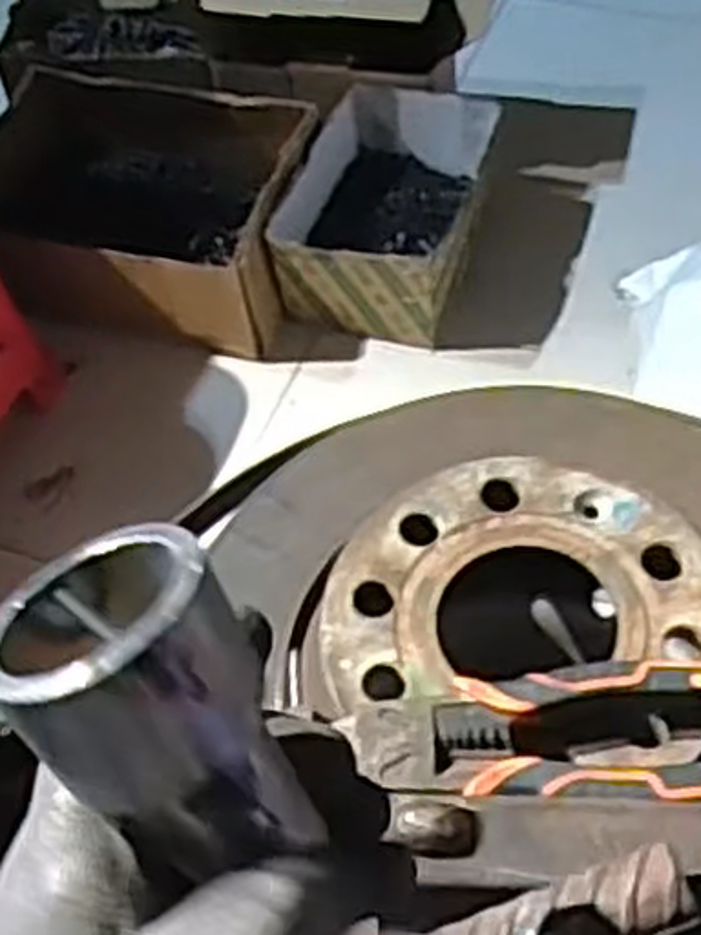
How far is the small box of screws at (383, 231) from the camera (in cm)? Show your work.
Edges: (419, 90), (341, 331)
Physical size ≈ 21.6 cm
Size in the image = √((419 − 341)² + (331 − 90)²) = 253 px
Focal length ≈ 1280 px
Depth = focal length × physical size / size in the image = 1280 × 21.6 / 253 = 109.3 cm
